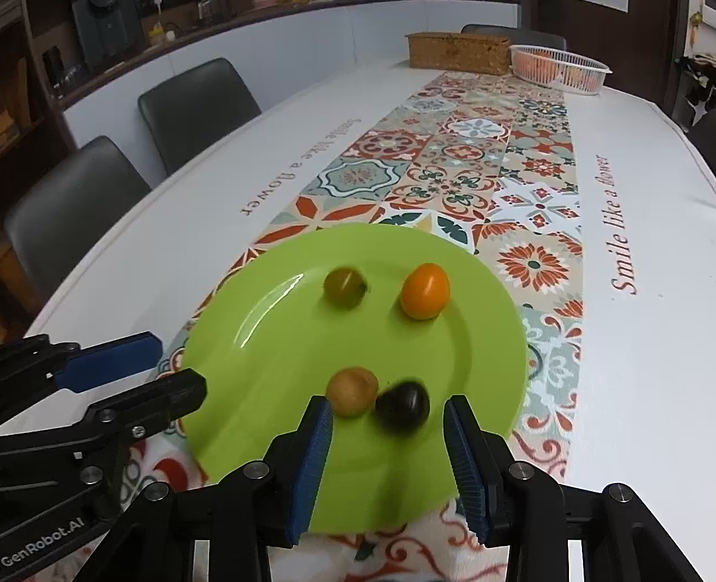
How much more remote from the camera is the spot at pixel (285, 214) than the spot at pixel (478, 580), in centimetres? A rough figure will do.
By about 23 cm.

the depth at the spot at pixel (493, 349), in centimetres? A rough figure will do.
19 cm.

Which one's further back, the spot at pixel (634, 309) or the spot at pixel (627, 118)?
The spot at pixel (627, 118), it's more distant.

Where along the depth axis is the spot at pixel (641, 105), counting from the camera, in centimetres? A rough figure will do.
Somewhere near 57 cm.

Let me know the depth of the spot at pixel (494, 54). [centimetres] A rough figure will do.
About 65 cm.

